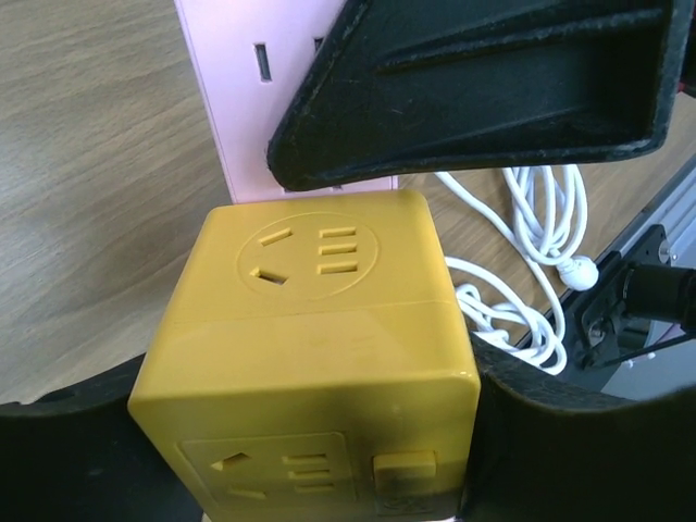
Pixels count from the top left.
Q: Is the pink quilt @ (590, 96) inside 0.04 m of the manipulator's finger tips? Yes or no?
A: I don't see any pink quilt in this image.
